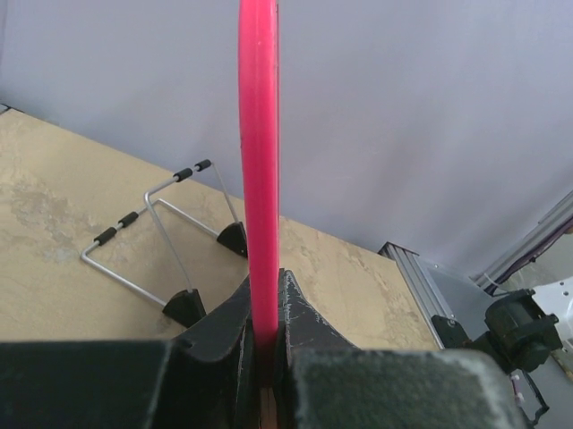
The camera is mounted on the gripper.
1. How far off is the surface at (16,337) from whoever took this picture? Tell me briefly.
270 millimetres.
2. How far off is the surface at (539,216) from whoever took this picture? Tell me briefly.
768 millimetres.
3. How far off is the surface at (354,293) from whoever took this picture? Tell me briefly.
566 millimetres.
4. How far off is the surface at (393,150) from whoever took this picture? Tell me briefly.
634 millimetres.
5. How far off is the surface at (173,99) from whoever took this picture? Tell me briefly.
529 millimetres.
6. How far off is the surface at (321,46) from whoever took this picture? Tell me briefly.
514 millimetres.
7. depth from camera for the surface at (510,251)
Tell me briefly.
Looks like 814 millimetres.
